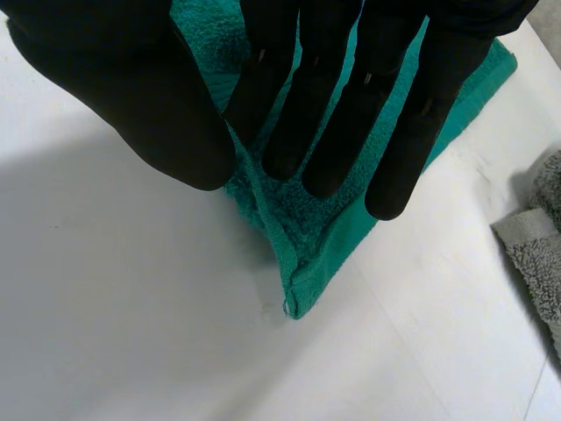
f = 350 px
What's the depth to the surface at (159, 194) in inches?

5.2

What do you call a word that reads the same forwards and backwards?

A palindrome

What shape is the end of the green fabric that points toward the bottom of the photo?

It is a pointed corner, roughly triangular.

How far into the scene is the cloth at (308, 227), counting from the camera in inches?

5.9

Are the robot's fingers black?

Yes, the fingers are black.

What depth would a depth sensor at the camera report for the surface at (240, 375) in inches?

4.8

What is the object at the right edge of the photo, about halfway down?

It looks like a grey towel or cloth.

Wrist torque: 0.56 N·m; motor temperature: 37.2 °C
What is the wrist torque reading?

0.56 N·m

